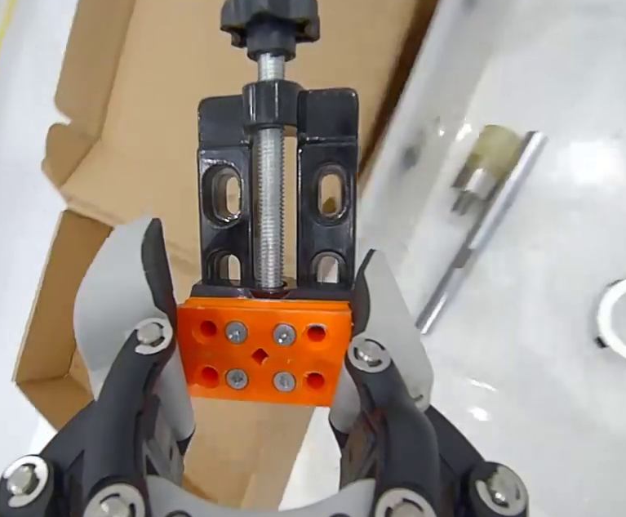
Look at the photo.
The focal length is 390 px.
* **depth to the spot at (13, 15):** 200.6 centimeters
* **the spot at (303, 370) range from camera:** 11.7 centimeters
* **further back: the spot at (430, 501) or the spot at (381, 21):** the spot at (381, 21)
* **Distance (the spot at (25, 164), the spot at (13, 15)):** 105.0 centimeters
* **estimated depth of the spot at (52, 503):** 6.3 centimeters
* **the spot at (142, 167) distance from lens:** 36.1 centimeters
* **the spot at (25, 164) camera depth:** 176.8 centimeters
